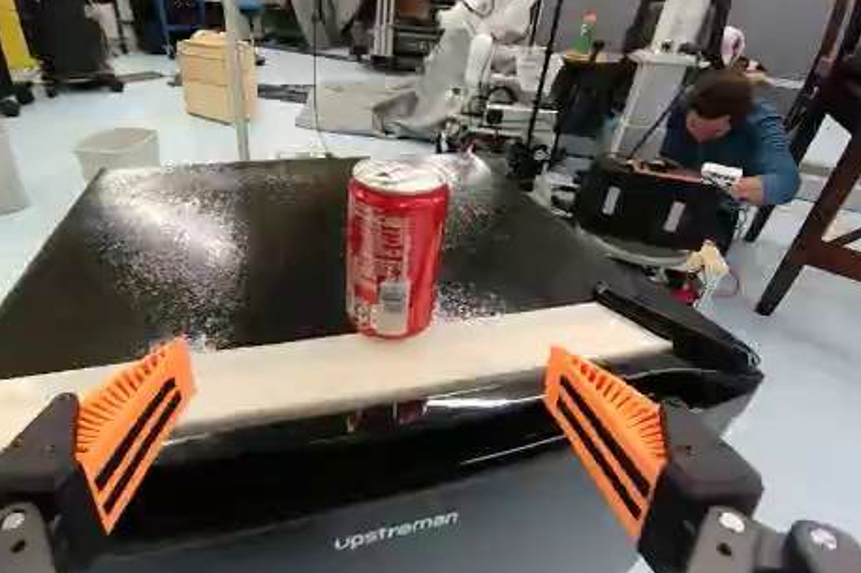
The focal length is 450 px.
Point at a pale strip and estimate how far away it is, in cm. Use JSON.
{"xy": [232, 387], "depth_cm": 25.0}
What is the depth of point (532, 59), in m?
2.44
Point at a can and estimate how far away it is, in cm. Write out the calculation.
Position in the image: (397, 278)
Opposite edges: (347, 243), (440, 254)
Apparent size = √((440 − 347)² + (254 − 243)²) = 94 px
True size ≈ 5.5 cm
Depth = focal length × true size ÷ apparent size = 450 × 5.5 ÷ 94 = 26.3 cm
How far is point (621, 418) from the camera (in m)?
0.13
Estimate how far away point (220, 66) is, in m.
3.27
